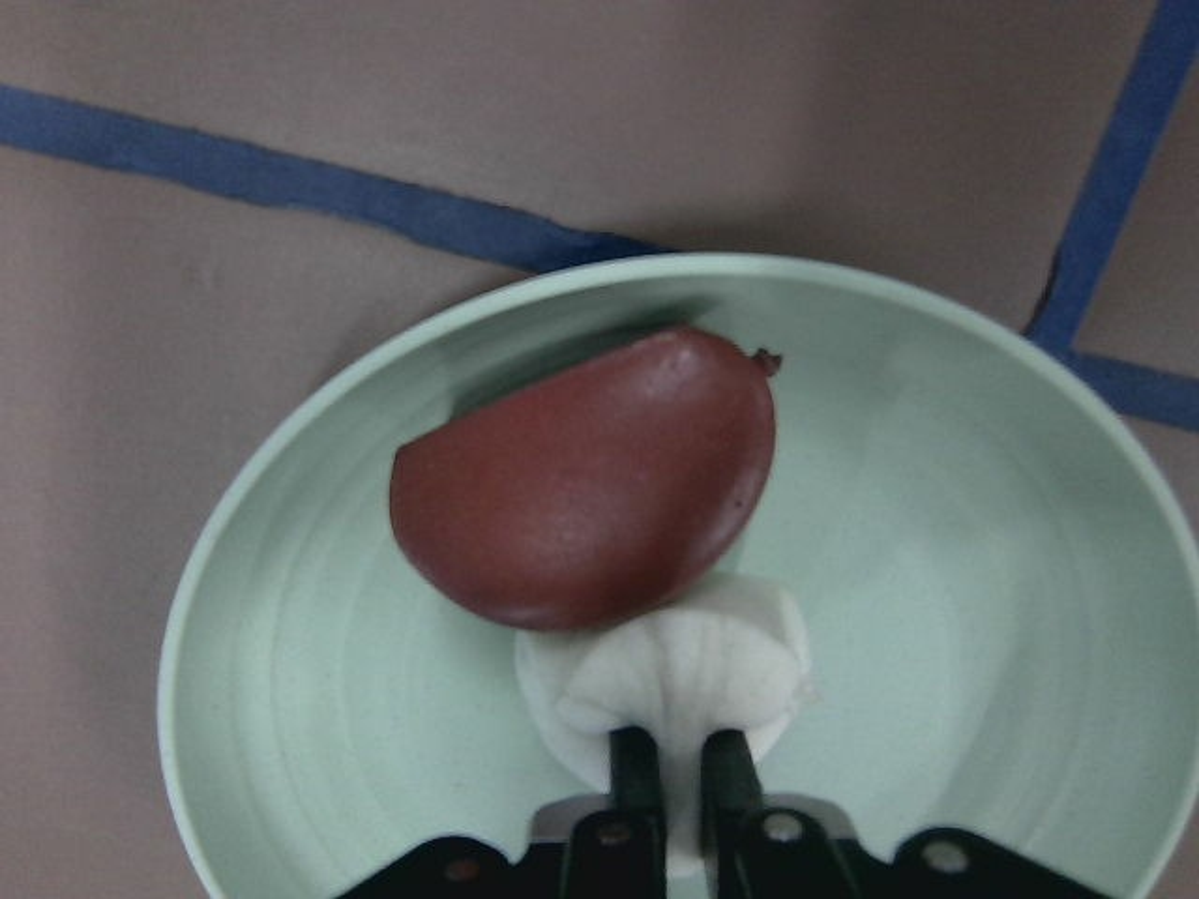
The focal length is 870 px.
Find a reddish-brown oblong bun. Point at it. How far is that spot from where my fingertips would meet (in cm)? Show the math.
Where the fingertips would meet: pixel (671, 764), depth ~ 16.0 cm
Reddish-brown oblong bun: pixel (564, 506), depth ~ 13.6 cm
Ahead = object depth - fingertip depth = 13.6 - 16.0 = -2.4 cm
Right of the fingertips ~ -1.9 cm
Down from the fingertips ~ -4.9 cm
Straight-line distance = sqrt(ahead**2 + right**2 + down**2) = sqrt((-2.4)**2 + (-1.9)**2 + (-4.9)**2) = 5.8 cm
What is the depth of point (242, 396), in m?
0.168
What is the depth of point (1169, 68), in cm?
14.7
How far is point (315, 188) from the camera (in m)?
0.154
